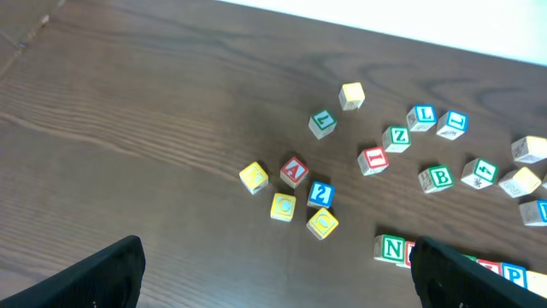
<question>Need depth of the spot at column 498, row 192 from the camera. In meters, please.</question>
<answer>0.416 m</answer>
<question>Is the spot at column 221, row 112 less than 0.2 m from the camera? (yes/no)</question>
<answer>no</answer>
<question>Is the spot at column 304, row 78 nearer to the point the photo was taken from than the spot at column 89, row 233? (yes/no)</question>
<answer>no</answer>
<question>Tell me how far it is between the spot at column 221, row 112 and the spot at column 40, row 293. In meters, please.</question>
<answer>0.411 m</answer>
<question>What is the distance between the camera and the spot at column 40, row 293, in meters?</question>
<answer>0.061 m</answer>
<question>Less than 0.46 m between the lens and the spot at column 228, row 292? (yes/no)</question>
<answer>yes</answer>
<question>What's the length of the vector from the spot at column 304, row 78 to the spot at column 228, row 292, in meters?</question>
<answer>0.355 m</answer>
